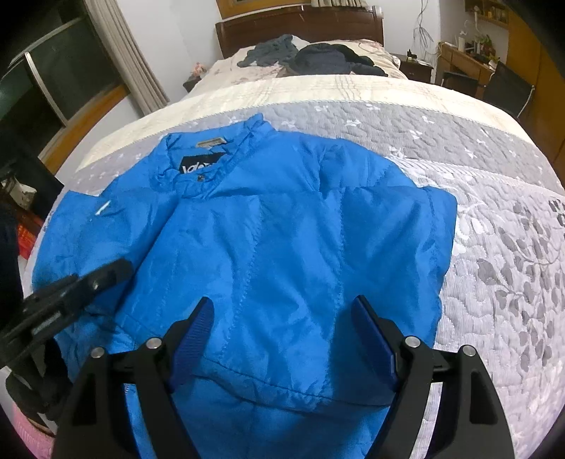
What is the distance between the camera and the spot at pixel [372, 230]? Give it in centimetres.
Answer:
13.3 centimetres
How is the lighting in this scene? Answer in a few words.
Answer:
Bright and fairly even
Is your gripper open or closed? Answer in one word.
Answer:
Open
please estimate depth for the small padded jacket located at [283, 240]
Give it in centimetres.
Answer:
15.7 centimetres
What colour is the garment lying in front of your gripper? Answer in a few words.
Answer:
Bright blue
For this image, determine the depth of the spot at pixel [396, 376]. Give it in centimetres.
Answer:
5.8 centimetres
